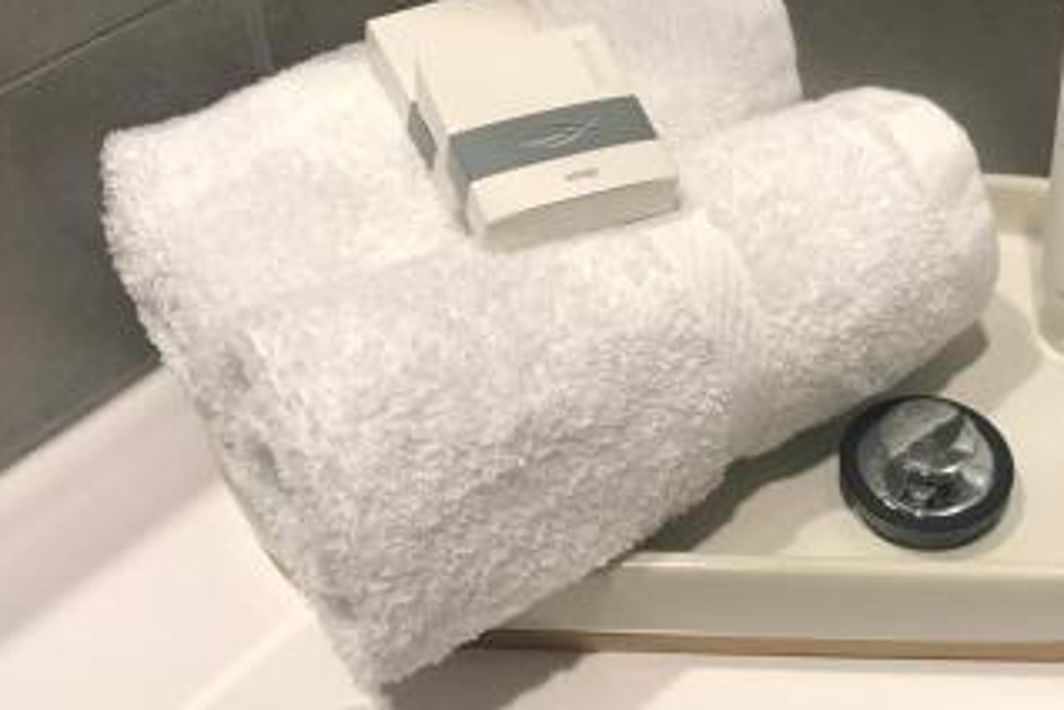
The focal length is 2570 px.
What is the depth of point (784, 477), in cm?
74.8
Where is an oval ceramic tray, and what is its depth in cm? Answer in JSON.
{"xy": [982, 584], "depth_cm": 70.2}
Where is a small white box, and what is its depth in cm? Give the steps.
Pixel: (540, 135)
Edge pixels: (416, 72), (674, 205)
Span in the image = √((674 − 416)² + (205 − 72)²) = 290 px
Actual span ≈ 7.7 cm
Distance = focal length × actual span ÷ span in the image = 2570 × 7.7 ÷ 290 = 68.2 cm
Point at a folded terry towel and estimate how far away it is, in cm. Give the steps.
Pixel: (593, 373)
Edge pixels: (259, 527), (982, 185)
Span in the image = √((982 − 259)² + (527 − 185)²) = 800 px
Actual span ≈ 20.5 cm
Distance = focal length × actual span ÷ span in the image = 2570 × 20.5 ÷ 800 = 65.9 cm
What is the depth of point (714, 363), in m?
0.67
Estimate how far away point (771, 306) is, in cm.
68.3
